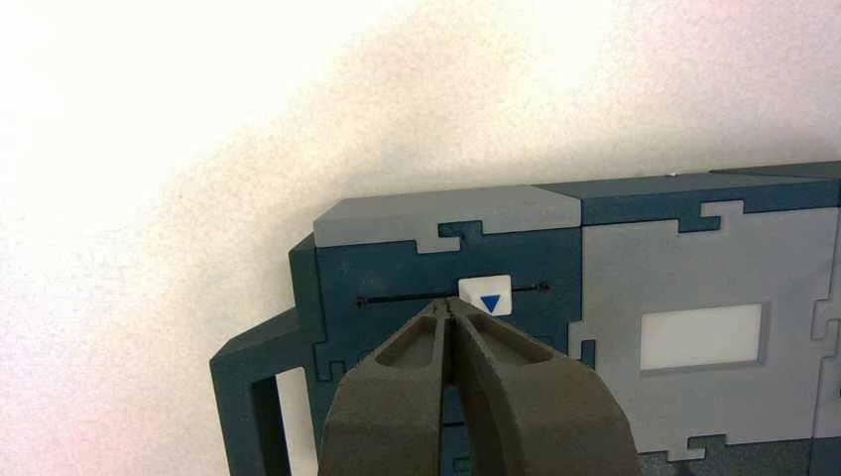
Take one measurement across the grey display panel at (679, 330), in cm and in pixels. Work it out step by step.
Actual size ≈ 9.8 cm
Endpoints: (570, 330), (811, 332)
Size in the image = sqrt((811 - 570)^2 + (332 - 330)^2) = 241 px
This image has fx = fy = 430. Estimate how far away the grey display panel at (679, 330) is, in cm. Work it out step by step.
Depth = focal length * actual size / size in the image = 430 * 9.8 / 241 = 17.5 cm
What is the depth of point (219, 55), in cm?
22.3
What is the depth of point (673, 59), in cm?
23.0
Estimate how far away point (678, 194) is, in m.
0.16
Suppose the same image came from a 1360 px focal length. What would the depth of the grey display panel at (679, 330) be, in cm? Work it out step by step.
Depth = focal length * actual size / size in the image = 1360 * 9.8 / 241 = 55.3 cm
